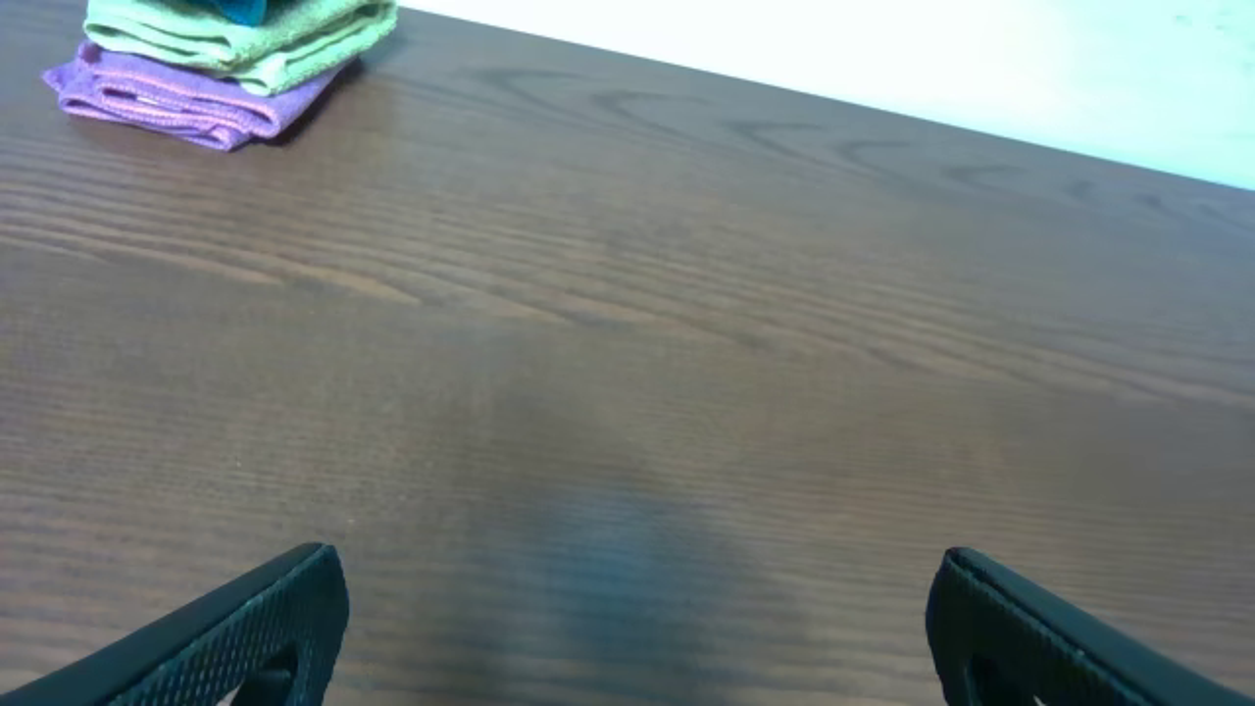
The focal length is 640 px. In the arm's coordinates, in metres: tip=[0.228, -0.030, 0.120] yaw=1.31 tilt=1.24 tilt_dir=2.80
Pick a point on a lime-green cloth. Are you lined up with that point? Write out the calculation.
Lime-green cloth: at (316, 32)
Where the gripper would land if lowered straight down: below the image
Offset right in the image ≈ -0.179 m
Offset up in the image ≈ 0.367 m
Image right, in the arm's axes = (cos(yaw), sin(yaw)) = (cos(1.31), sin(1.31)) = (0.258, 0.966)
Image up, in the arm's axes = (-sin(yaw), cos(yaw)) = (-0.966, 0.258)
Move = offset right * image right + offset up * image up = -0.179 * (0.258, 0.966) + 0.367 * (-0.966, 0.258) = (-0.401, -0.078) m
New position = tip + move = (0.228, -0.030) + (-0.401, -0.078) = (-0.173, -0.108) m
Distance to move = sqrt((-0.401)^2 + (-0.078)^2) = 0.409 m
Lined up (within 0.02 m)? 0.409 >= 0.02, so no
